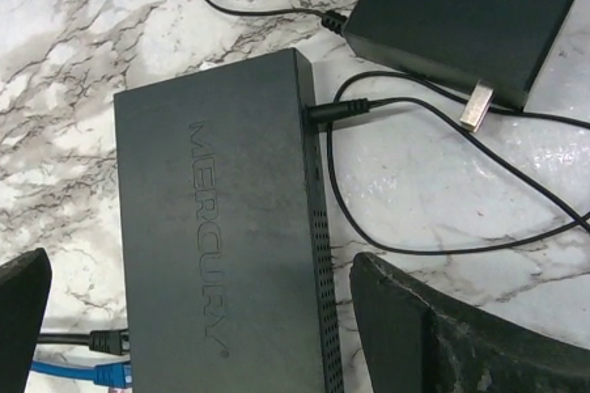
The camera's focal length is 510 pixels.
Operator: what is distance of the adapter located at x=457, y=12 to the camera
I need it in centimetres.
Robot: 18.8 cm
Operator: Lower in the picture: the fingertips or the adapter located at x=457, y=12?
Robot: the fingertips
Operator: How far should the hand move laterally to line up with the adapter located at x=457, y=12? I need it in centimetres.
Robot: 9.4 cm right
